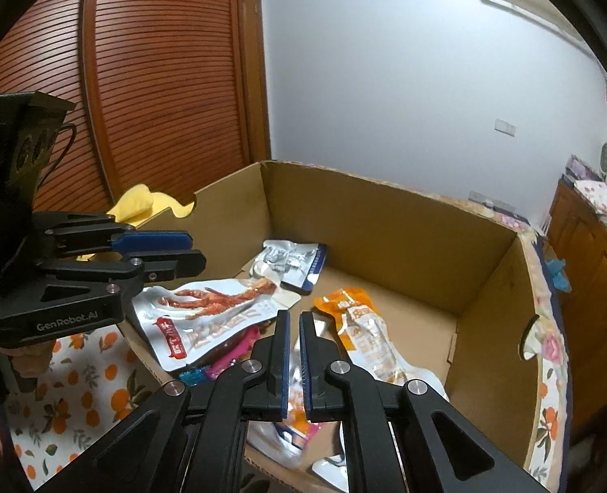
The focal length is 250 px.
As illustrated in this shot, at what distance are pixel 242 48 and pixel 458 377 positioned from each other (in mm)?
1305

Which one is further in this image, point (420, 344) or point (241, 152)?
point (241, 152)

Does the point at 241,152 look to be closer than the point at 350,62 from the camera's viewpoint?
Yes

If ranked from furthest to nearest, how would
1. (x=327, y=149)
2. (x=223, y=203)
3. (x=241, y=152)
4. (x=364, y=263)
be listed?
(x=327, y=149), (x=241, y=152), (x=364, y=263), (x=223, y=203)

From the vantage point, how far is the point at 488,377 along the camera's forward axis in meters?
0.12

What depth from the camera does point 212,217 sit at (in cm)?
25.3

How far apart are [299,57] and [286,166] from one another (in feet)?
6.31

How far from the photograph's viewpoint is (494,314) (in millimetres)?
155

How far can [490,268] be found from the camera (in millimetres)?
196

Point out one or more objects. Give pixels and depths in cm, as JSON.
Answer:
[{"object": "pink wrapper", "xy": [237, 348], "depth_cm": 20.8}]

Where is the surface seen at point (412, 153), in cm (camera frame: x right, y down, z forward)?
(82.0, -69.9, 166.1)

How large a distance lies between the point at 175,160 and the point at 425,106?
161.4 centimetres

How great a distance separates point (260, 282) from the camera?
25.9 cm

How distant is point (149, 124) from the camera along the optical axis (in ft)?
2.17

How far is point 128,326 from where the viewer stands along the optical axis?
155mm

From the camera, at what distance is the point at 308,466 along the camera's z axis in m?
0.13

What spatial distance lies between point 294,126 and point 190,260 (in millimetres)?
2117

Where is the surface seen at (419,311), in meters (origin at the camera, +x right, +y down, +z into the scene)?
(0.132, 0.072, 0.254)
